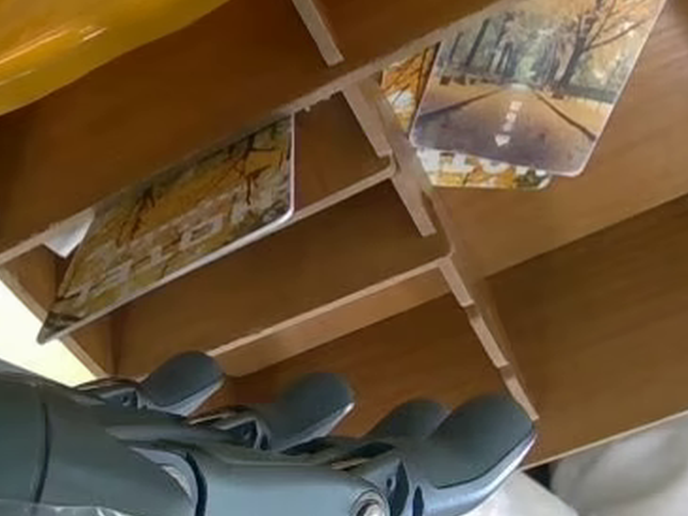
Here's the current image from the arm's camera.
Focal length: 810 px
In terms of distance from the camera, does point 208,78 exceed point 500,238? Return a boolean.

False

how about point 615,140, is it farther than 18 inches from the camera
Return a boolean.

False

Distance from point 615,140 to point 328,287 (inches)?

4.0

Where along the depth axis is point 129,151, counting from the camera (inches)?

7.6

